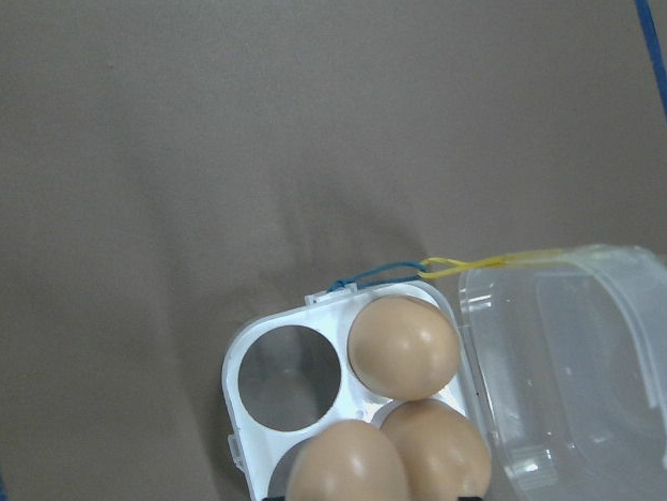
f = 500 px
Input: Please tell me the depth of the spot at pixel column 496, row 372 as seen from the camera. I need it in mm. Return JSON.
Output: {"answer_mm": 242}
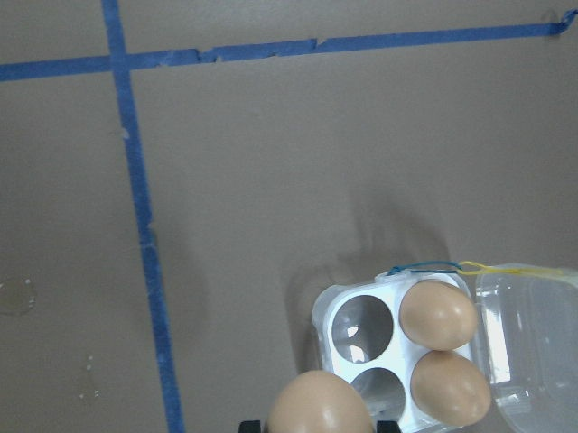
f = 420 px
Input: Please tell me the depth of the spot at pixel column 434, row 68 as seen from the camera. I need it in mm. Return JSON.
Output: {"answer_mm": 311}
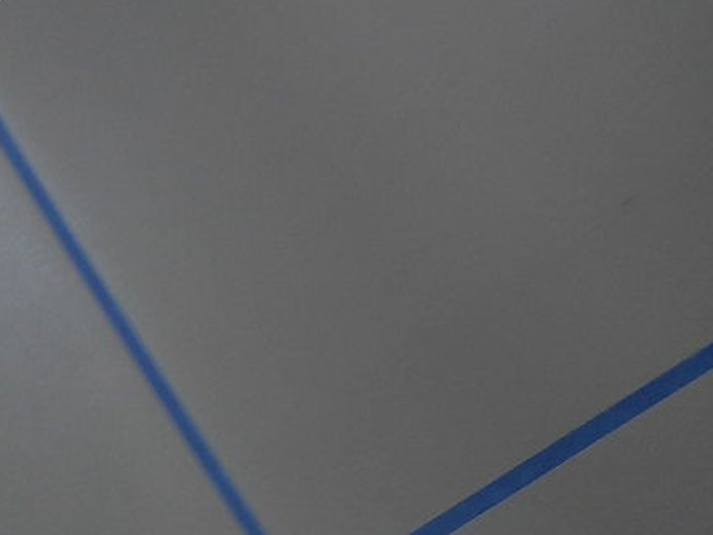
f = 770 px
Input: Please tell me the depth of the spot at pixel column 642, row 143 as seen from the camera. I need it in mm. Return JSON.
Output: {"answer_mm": 374}
